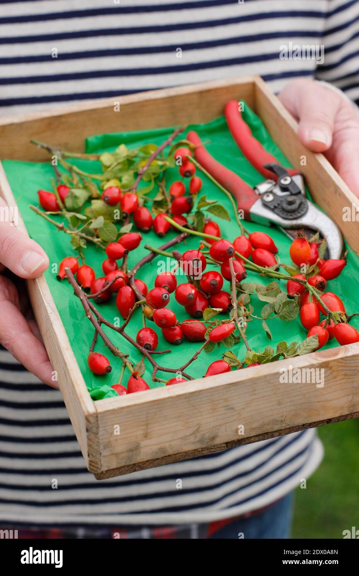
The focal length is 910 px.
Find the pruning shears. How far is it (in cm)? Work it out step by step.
Pixel: (272, 190)
Edges: (190, 131), (340, 255)
Size in the image = √((340 - 190)² + (255 - 131)²) = 195 px
Real size ≈ 18.5 cm
Distance = focal length × real size / size in the image = 910 × 18.5 / 195 = 86.3 cm
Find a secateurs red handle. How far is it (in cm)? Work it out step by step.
Pixel: (224, 177)
Edges: (187, 133), (251, 206)
Size in the image = √((251 - 187)² + (206 - 133)²) = 97 px
Real size ≈ 9.6 cm
Distance = focal length × real size / size in the image = 910 × 9.6 / 97 = 90.1 cm
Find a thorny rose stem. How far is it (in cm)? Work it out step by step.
Pixel: (236, 304)
Edges: (230, 258), (248, 351)
Size in the image = √((248 - 230)² + (351 - 258)²) = 95 px
Real size ≈ 7.8 cm
Distance = focal length × real size / size in the image = 910 × 7.8 / 95 = 74.7 cm
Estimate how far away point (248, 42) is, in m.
0.97
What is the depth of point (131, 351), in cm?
75.1
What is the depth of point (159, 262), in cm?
82.8
